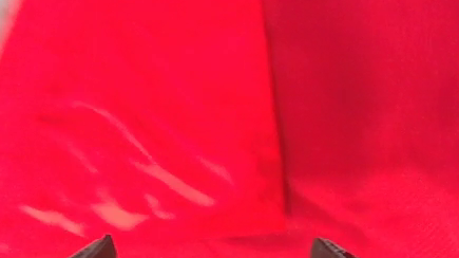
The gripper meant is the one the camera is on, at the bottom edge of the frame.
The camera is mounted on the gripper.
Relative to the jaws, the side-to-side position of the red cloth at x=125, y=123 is 5.1cm left.
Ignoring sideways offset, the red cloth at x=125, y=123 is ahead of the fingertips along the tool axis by 10.3cm.
